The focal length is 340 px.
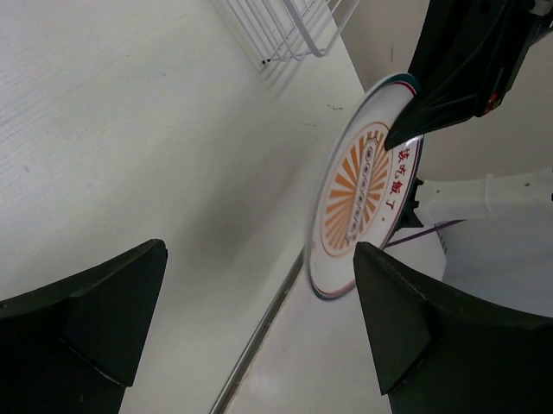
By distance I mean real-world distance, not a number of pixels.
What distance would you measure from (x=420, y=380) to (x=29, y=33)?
399 millimetres

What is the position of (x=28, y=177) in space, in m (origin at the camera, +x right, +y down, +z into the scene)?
(-0.219, -0.030, 0.304)

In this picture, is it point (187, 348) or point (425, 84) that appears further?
point (187, 348)

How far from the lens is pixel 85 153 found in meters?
0.340

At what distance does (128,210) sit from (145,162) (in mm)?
59

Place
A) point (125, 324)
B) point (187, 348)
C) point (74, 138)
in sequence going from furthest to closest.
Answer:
1. point (187, 348)
2. point (74, 138)
3. point (125, 324)

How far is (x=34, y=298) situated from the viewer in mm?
83

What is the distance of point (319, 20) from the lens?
0.638 metres

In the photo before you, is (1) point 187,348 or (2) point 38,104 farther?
(1) point 187,348

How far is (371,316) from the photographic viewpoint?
12.2cm

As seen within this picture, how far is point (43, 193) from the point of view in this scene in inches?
12.32

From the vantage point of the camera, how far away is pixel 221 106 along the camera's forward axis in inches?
18.36

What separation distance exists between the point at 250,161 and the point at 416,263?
0.666 meters

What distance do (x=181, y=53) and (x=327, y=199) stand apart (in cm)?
30.8

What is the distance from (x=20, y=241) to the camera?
0.981 feet

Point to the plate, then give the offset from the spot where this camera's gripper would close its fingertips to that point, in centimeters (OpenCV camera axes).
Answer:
(364, 203), offset (8.5, -2.2, 13.8)

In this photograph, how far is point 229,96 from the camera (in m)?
0.477

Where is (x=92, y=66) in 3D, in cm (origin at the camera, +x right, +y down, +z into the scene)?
(-18.3, -14.8, 34.6)
